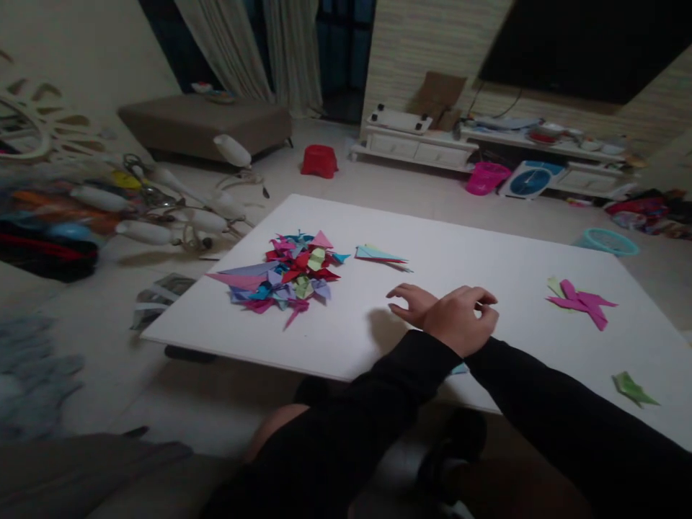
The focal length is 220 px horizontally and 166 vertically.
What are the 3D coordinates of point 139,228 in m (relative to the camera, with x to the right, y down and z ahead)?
(-0.758, -0.151, 0.897)

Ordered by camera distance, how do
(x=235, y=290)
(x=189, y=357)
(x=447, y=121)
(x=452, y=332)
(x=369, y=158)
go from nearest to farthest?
1. (x=452, y=332)
2. (x=235, y=290)
3. (x=189, y=357)
4. (x=447, y=121)
5. (x=369, y=158)

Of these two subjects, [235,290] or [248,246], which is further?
[248,246]

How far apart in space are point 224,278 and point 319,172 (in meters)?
1.420

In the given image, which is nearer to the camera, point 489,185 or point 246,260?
point 246,260

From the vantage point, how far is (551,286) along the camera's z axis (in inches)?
23.34

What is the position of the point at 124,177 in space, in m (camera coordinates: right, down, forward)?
(-1.188, -0.582, 1.324)

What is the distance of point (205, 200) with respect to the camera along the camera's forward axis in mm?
926

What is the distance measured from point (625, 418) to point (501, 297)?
40.3cm

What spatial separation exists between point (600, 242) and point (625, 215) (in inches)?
41.37

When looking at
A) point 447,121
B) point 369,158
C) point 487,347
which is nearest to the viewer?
point 487,347

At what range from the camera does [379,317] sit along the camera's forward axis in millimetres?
490

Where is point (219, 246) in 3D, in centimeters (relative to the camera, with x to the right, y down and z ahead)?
(-62.8, -8.2, 118.0)

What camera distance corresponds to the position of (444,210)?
4.939ft

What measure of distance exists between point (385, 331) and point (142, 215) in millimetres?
1420

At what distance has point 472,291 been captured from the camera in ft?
0.907

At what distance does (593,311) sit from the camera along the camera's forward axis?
1.762ft

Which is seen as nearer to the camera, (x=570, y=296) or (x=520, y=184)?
(x=570, y=296)

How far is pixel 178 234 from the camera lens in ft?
4.055

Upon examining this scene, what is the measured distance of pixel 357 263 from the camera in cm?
59.5

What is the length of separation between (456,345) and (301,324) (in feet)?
1.057

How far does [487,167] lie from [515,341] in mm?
1870

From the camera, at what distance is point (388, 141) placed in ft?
5.558
